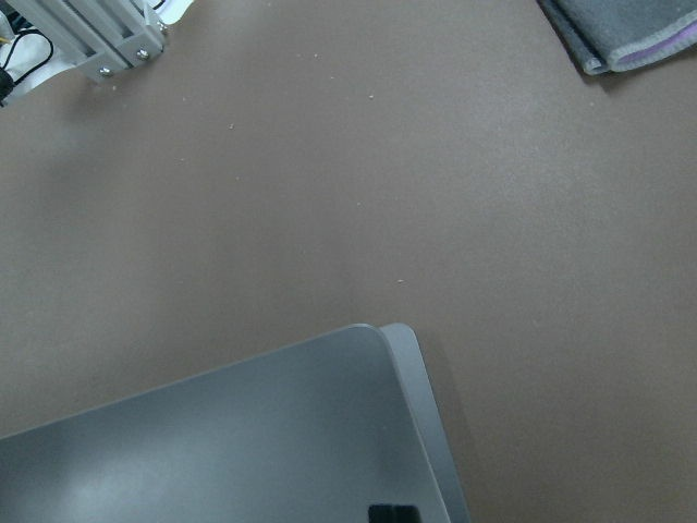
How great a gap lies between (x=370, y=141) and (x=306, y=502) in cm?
20.4

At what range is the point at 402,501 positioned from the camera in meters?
0.229

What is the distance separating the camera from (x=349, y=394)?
253 millimetres

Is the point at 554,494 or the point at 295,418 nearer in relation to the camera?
the point at 554,494

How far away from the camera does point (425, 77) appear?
31.3cm

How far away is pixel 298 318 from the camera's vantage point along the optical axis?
28.5 cm

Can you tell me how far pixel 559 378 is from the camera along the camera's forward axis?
0.236 meters

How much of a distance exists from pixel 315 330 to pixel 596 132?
186 millimetres

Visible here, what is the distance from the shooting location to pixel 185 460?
267 mm

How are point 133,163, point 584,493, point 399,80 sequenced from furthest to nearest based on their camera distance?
1. point 133,163
2. point 399,80
3. point 584,493

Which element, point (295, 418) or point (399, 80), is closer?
point (295, 418)

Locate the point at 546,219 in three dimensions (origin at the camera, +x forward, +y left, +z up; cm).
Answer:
(26.2, -10.2, 2.1)

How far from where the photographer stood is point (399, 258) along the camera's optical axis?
27.9cm

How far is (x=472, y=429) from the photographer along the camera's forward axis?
0.239 metres

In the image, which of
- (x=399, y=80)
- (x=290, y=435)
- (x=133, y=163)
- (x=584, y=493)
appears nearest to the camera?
(x=584, y=493)

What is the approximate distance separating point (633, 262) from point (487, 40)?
0.159 m

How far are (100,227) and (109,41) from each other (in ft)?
0.456

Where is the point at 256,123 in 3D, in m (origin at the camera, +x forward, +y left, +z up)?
(0.341, 0.063, 0.092)

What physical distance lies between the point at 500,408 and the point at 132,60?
1.182 feet

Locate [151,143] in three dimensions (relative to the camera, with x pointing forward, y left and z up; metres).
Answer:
(0.364, 0.143, 0.084)

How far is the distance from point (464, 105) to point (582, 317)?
0.139 m

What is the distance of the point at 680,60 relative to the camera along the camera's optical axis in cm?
26.9

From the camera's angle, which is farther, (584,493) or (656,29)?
(656,29)
